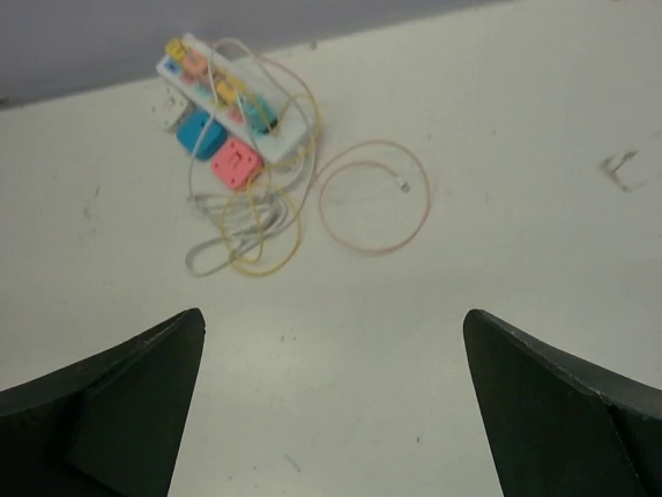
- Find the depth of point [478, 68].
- The depth of point [478, 68] is 22.5 inches.
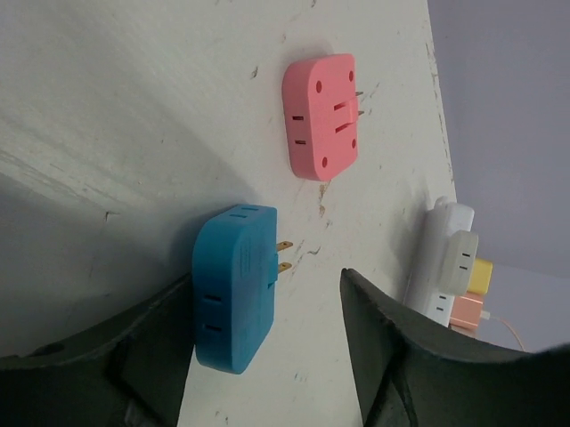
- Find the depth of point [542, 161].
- The depth of point [542, 161] is 20.1 inches.
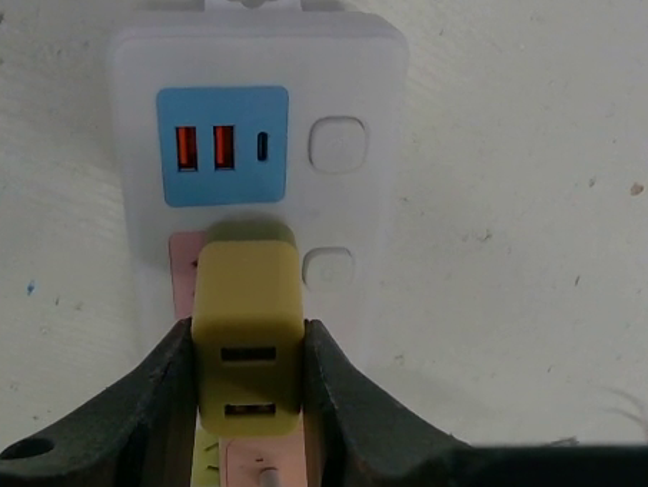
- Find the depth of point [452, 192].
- The depth of point [452, 192] is 8.8 inches.
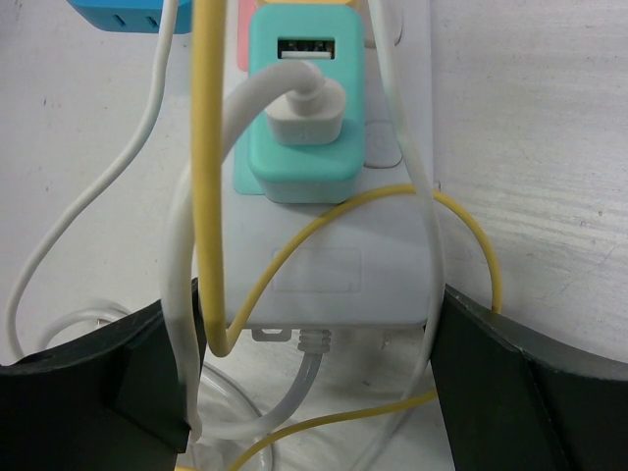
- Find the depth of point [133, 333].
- The depth of point [133, 333] is 3.6 inches.
